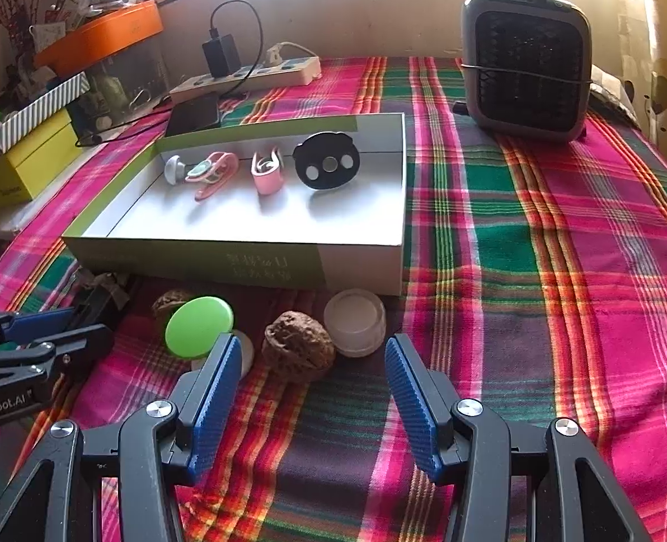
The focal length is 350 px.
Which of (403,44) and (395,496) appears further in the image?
(403,44)

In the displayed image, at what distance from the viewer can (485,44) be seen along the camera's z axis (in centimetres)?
21.8

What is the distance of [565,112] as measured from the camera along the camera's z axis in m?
0.219

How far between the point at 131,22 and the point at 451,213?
634 mm

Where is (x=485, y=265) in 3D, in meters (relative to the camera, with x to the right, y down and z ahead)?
(0.083, -0.002, 0.176)

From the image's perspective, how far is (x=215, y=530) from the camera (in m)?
0.104

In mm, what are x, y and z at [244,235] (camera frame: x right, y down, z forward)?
(-59, -23, 222)

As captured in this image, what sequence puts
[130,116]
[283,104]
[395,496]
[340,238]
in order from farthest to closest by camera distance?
1. [130,116]
2. [283,104]
3. [340,238]
4. [395,496]

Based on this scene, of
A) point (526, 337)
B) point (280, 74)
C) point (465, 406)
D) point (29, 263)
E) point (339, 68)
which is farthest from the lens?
point (339, 68)

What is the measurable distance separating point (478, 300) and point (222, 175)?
215 millimetres

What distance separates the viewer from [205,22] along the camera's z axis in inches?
20.28

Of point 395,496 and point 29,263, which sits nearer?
point 395,496

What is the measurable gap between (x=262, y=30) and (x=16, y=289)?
58.5 cm

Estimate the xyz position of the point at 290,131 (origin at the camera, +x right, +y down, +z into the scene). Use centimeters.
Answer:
(-3.5, -11.5, 26.6)

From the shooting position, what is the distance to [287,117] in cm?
35.2

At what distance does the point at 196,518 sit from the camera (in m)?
0.108

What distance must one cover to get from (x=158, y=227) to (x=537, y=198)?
28.4 centimetres

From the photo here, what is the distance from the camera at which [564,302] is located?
0.500ft

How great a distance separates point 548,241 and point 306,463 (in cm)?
18.0

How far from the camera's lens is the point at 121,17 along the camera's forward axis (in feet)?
1.298

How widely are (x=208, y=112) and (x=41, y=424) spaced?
1.288 feet

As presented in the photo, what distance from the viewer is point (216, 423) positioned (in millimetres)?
80

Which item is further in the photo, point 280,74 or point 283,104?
point 280,74
